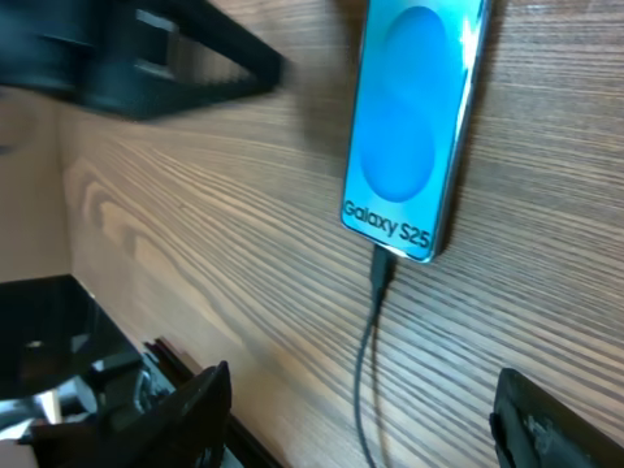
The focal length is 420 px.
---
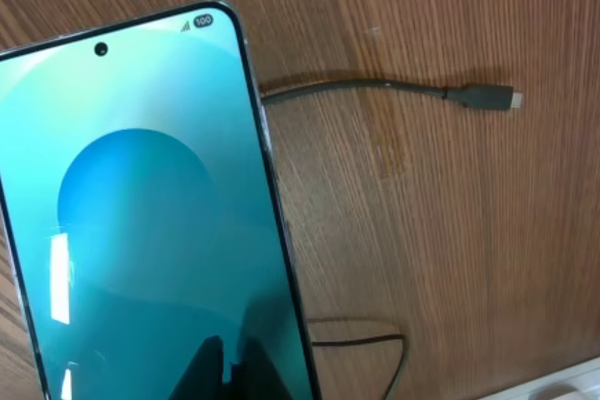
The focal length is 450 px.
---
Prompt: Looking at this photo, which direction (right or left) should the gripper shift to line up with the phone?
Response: Left

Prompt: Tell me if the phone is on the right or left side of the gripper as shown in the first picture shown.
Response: Right

